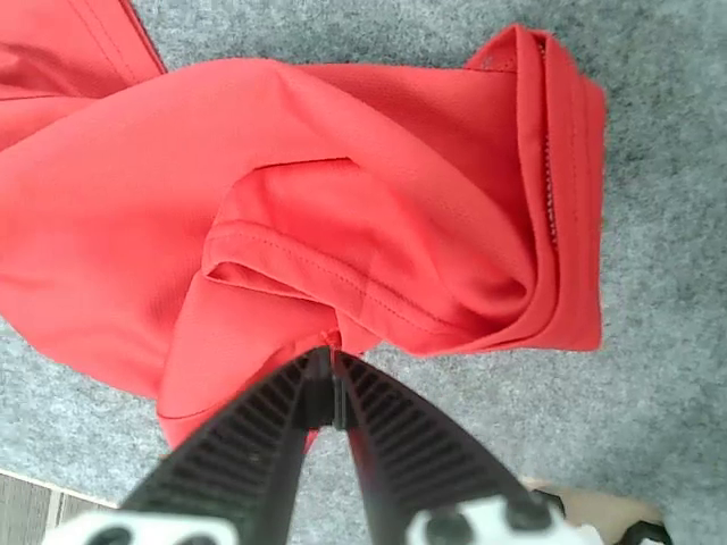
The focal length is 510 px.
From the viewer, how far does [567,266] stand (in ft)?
0.48

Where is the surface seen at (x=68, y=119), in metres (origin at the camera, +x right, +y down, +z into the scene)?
(-0.096, -0.051, 0.169)

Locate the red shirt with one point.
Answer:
(308, 217)

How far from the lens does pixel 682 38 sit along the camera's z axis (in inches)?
7.63

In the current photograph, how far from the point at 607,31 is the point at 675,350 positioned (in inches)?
5.44

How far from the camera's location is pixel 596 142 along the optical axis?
0.17 m

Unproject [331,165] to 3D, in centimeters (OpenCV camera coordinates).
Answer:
(-1.1, -4.0, 18.8)

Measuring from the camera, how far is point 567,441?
0.789 feet

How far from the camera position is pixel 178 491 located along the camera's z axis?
84mm

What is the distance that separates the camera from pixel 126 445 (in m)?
0.26

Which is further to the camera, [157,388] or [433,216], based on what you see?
[157,388]

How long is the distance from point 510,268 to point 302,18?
13.1 centimetres

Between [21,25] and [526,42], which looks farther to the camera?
[21,25]

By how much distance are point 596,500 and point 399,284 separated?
160 mm

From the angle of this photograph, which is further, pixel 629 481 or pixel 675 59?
pixel 629 481

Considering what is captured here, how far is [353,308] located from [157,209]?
8.4 centimetres

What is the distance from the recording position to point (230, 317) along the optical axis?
18.0 cm

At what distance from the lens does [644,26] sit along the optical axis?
194mm
